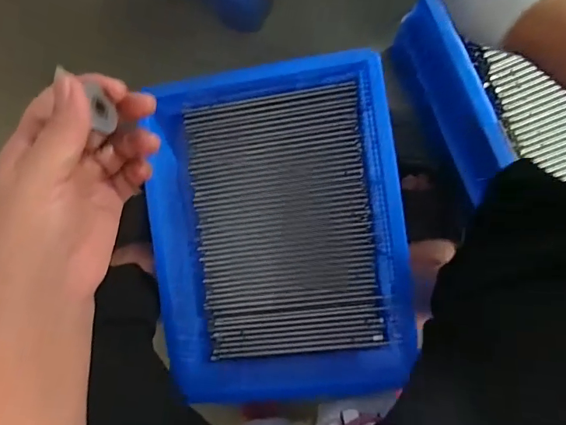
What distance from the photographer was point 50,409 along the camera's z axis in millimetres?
232

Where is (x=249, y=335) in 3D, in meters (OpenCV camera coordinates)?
(-0.050, 0.181, 0.645)

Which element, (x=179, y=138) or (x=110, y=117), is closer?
(x=110, y=117)

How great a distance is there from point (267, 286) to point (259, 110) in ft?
0.840

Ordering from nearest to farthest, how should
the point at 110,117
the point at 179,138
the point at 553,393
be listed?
1. the point at 110,117
2. the point at 553,393
3. the point at 179,138

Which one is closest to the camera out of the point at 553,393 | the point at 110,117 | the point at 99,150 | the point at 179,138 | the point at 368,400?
the point at 110,117

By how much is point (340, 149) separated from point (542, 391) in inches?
14.20

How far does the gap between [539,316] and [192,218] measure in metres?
0.435

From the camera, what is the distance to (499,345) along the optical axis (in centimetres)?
48.3

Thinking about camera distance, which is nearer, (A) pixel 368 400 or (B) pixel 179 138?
(A) pixel 368 400

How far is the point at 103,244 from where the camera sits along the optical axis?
263 mm

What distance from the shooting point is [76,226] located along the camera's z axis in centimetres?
23.6

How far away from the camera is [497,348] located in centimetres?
48.3

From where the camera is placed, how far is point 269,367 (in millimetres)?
643

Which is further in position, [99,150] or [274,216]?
[274,216]

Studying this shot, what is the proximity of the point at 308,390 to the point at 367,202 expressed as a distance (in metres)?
0.275

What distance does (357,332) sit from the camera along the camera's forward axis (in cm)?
63.2

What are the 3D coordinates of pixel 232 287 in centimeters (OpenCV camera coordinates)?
(-7.5, 11.2, 65.2)

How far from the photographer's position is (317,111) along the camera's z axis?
2.063ft

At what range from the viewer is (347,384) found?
60.9 cm

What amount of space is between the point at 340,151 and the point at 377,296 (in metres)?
0.209

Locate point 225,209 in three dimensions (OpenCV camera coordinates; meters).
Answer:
(-0.087, -0.004, 0.652)

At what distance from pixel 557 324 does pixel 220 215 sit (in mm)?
418
